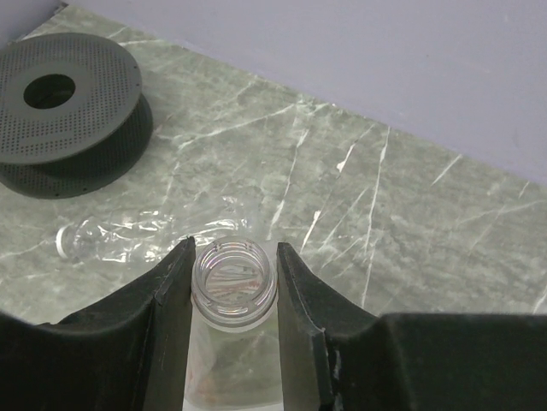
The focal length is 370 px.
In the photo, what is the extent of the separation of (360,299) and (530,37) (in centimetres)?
28.8

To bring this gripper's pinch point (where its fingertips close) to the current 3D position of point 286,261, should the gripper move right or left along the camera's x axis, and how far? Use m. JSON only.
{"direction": "right", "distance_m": 0.019}

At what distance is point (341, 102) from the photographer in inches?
19.42

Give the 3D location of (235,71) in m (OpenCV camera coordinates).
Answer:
(-0.054, -0.188, 0.518)

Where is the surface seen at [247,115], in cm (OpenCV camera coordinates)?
(-3.4, -11.6, 47.7)

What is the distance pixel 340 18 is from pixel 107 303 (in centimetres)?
41.8

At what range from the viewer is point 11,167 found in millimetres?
404

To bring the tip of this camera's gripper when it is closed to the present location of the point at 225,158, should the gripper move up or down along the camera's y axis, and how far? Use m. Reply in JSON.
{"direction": "up", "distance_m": 0.073}

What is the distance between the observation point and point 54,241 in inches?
14.55

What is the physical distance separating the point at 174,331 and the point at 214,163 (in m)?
0.346

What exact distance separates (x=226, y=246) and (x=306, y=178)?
299 mm

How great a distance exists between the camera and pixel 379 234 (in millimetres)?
405

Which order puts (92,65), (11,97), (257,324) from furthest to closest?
(92,65)
(11,97)
(257,324)

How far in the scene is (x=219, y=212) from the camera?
0.401m

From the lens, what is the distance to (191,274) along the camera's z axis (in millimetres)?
125

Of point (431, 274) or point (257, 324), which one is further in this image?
point (431, 274)

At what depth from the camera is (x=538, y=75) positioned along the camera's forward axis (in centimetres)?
37.1

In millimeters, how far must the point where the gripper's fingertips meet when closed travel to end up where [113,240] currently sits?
272

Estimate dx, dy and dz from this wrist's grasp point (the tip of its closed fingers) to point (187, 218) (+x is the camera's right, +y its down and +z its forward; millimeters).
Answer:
(-78, -4, 245)

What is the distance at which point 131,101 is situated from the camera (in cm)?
38.4

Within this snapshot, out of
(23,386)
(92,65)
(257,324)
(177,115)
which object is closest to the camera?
(23,386)

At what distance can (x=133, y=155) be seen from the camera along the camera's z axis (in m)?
0.422

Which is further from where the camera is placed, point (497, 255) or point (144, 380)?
point (497, 255)

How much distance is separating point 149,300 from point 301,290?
3.6 centimetres

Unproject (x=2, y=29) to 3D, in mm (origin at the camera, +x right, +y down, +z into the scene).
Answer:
(-400, -260, 518)

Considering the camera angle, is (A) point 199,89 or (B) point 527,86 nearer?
(B) point 527,86

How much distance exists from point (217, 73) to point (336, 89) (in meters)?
0.166
